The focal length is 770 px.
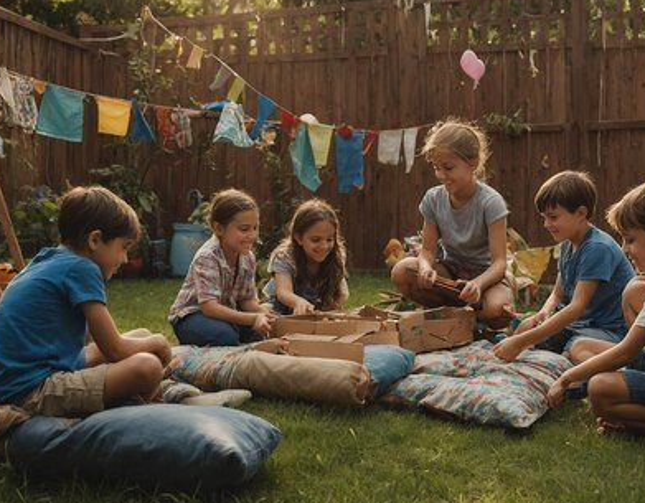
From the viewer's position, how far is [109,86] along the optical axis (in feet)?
29.0

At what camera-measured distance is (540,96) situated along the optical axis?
7.29m

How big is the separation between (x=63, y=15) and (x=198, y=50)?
5145 millimetres

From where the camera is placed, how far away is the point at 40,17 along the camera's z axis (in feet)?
38.3

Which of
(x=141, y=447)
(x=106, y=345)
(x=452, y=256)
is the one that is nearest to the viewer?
(x=141, y=447)

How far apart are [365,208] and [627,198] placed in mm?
5475

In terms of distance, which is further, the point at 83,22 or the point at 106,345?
the point at 83,22

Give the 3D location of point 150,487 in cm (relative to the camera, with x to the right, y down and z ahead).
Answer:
(-44, 61, 211)

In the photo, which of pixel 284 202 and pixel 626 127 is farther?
pixel 284 202

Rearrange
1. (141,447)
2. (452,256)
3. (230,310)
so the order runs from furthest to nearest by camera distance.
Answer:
(452,256), (230,310), (141,447)

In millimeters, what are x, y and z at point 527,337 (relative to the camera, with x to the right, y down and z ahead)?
(858, 360, 3202)

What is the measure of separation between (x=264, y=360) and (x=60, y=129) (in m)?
4.08

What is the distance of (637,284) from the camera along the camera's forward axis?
319cm

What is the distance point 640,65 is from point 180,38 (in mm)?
4441

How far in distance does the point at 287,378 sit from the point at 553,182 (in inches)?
60.8

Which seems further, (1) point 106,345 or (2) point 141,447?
(1) point 106,345

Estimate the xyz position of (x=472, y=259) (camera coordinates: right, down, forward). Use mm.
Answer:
(884, 49, 4499)

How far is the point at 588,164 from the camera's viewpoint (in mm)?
7137

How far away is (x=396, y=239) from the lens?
300 inches

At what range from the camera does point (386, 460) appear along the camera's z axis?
7.90 ft

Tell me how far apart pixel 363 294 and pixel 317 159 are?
1.66 meters

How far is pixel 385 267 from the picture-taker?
26.5ft

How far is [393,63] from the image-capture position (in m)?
7.78
